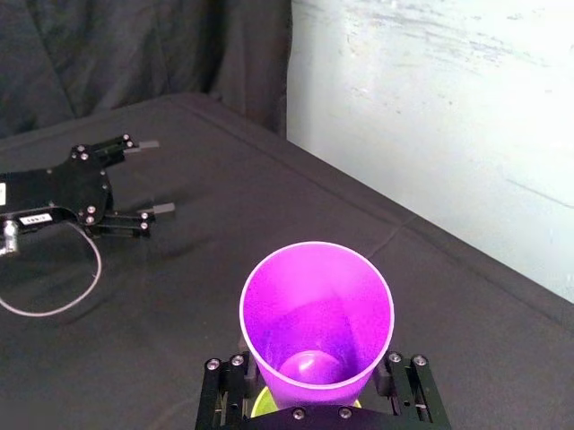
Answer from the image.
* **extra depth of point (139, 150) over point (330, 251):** 185 millimeters
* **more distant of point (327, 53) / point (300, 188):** Point (327, 53)
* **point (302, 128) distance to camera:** 1003 millimeters
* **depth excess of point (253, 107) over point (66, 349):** 535 millimeters
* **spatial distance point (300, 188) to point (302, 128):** 535 millimeters
